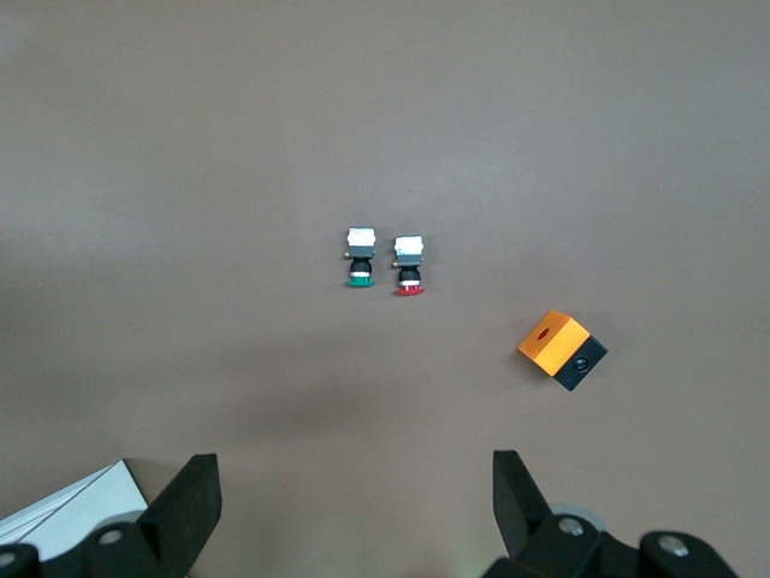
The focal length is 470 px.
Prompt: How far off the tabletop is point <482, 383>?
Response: Its height is 0.000 m.

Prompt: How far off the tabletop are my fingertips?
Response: The drop is 0.486 m.

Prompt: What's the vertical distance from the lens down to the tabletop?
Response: It's 0.642 m up.

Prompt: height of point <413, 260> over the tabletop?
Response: It's 0.024 m up.

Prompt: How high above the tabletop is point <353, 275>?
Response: Its height is 0.024 m.

